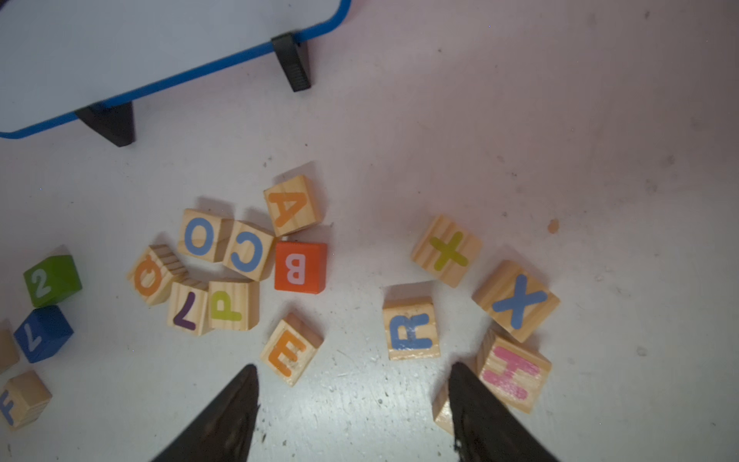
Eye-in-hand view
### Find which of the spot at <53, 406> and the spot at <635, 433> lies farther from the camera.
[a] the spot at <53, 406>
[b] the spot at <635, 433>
[a] the spot at <53, 406>

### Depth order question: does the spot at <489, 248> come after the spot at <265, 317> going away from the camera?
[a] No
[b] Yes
[a] No

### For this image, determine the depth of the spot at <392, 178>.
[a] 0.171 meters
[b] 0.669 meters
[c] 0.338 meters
[a] 0.171 meters

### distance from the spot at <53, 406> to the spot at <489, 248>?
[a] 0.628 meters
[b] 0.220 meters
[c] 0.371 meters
[c] 0.371 meters

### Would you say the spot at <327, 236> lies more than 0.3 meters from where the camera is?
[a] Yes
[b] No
[b] No

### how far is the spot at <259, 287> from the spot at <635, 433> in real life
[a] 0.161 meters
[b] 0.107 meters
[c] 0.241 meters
[c] 0.241 meters

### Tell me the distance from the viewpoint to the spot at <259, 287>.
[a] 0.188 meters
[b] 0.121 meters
[a] 0.188 meters

